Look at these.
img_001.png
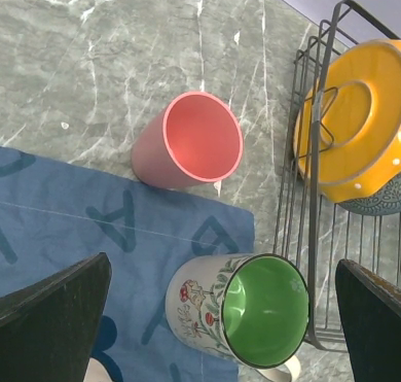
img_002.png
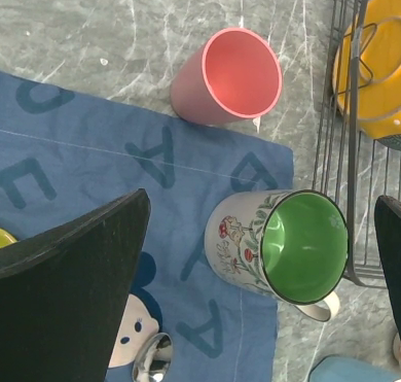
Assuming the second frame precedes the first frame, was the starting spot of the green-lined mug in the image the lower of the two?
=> no
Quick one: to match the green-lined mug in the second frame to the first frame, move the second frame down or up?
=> down
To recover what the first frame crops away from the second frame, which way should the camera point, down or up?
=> down
